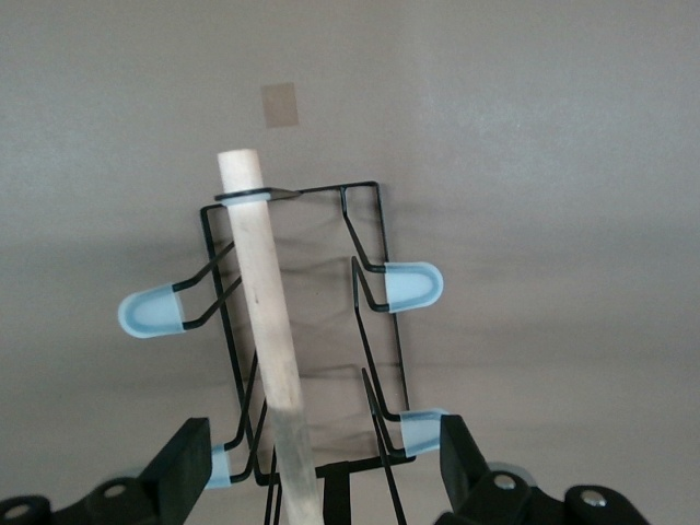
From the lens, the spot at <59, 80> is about 29 cm away.
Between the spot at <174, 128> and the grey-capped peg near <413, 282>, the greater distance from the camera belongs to the spot at <174, 128>.
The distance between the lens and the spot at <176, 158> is 31 cm.
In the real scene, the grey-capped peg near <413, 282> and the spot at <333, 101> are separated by 18 cm, point to point.
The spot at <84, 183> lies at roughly 31 cm from the camera.
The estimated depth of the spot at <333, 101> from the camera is 30 cm.
